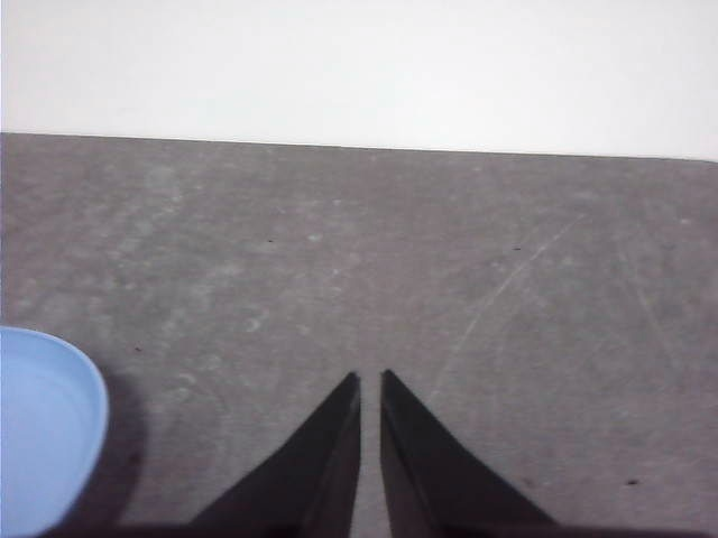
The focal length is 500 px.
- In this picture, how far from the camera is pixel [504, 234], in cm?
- about 48.9 centimeters
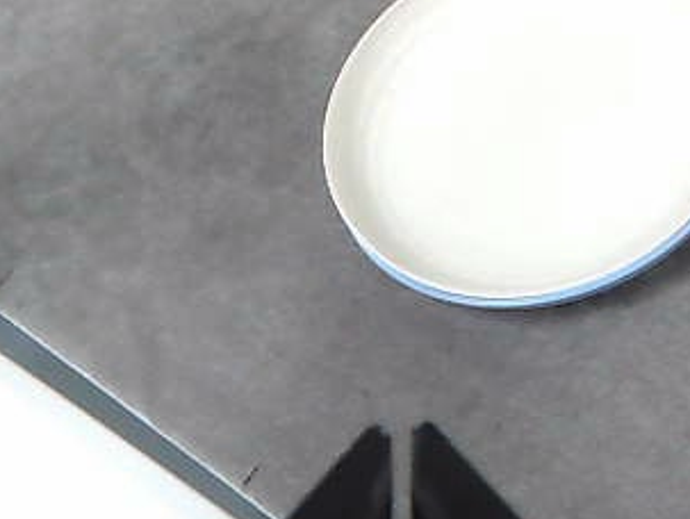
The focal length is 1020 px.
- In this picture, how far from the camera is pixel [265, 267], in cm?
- about 52.2 centimeters
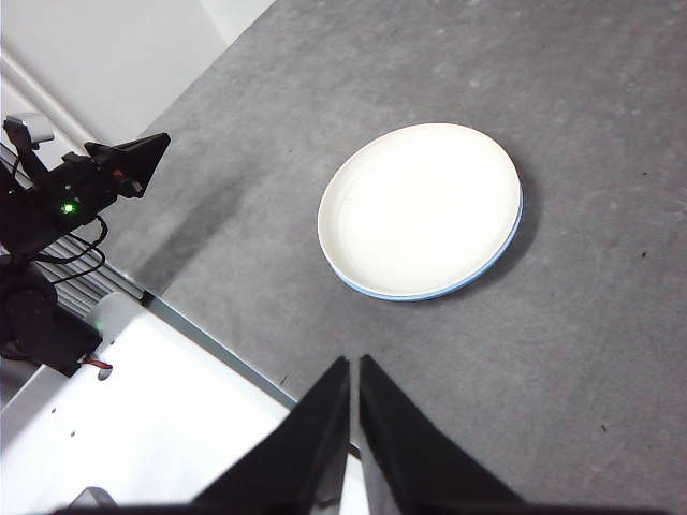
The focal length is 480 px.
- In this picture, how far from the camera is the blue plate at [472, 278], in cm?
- about 41.1 centimeters
